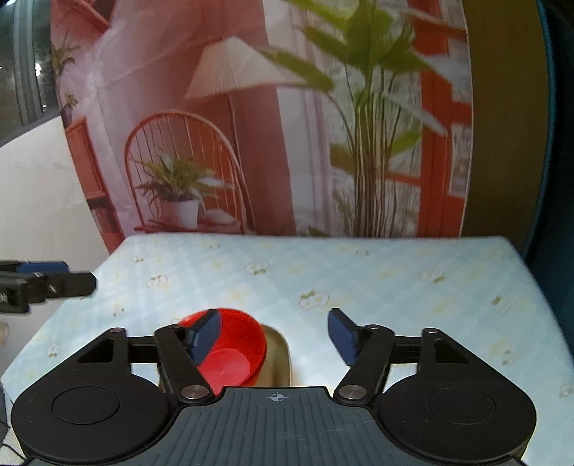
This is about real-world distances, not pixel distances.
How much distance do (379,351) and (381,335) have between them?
0.039ft

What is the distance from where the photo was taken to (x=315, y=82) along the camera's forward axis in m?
0.44

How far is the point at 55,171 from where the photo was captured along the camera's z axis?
2.725ft

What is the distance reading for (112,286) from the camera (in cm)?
50.9

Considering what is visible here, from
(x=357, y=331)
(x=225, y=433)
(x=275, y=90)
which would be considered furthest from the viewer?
(x=275, y=90)

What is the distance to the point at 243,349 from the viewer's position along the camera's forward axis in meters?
0.29

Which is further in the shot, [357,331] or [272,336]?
[272,336]

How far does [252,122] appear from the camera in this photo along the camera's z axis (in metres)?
0.53

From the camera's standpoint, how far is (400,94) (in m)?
0.40

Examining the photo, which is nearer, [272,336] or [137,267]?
[272,336]

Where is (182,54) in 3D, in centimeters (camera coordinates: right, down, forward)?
(-21.4, -45.5, 47.2)

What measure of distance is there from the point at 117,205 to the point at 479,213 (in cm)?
107.9

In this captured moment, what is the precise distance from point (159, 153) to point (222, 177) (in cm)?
20.5

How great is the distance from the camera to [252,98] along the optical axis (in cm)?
49.9

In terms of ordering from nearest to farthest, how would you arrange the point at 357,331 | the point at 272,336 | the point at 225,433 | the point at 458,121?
the point at 225,433 < the point at 357,331 < the point at 272,336 < the point at 458,121

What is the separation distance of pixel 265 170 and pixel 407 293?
39.9 cm

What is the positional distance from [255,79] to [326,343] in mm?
506

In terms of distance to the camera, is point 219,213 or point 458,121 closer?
point 458,121

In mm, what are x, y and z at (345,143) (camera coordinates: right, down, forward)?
(142, -216, 495)

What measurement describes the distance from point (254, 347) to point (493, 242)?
52.3 centimetres

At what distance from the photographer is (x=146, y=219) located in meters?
0.82

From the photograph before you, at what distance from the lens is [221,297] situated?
438 millimetres

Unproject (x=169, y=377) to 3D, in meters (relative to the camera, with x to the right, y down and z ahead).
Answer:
(-0.028, 0.034, 0.063)
